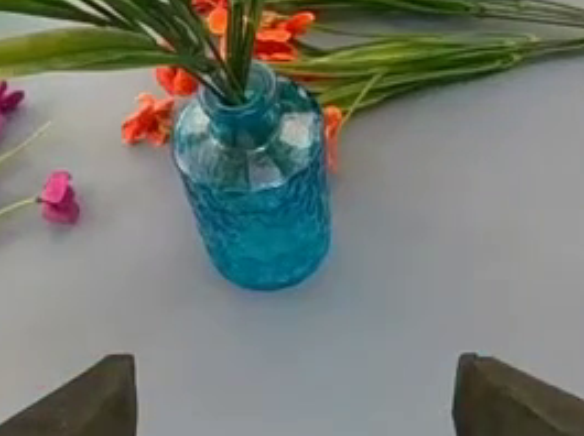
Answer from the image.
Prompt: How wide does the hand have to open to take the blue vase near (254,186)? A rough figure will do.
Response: 6 cm

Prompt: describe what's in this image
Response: A blue glass vase with green stems in it stands on a pale grey surface, with orange and magenta flowers lying around it and two dark gripper fingers at the bottom corners.

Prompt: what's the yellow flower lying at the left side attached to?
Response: The flower at the left is pinkish purple, not yellow, and it's on a thin green stem.

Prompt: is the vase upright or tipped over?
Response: upright

